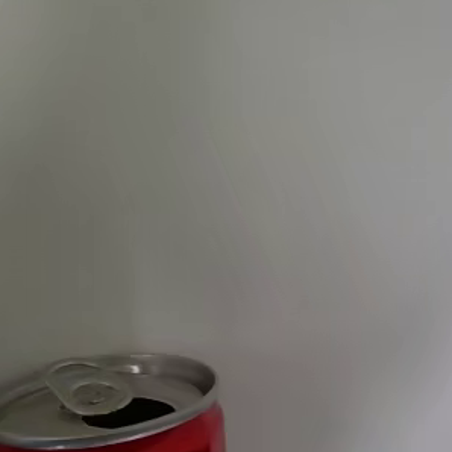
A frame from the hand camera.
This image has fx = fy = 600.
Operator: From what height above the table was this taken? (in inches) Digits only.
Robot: 5.9
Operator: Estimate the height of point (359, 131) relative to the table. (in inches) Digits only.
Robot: 0.0
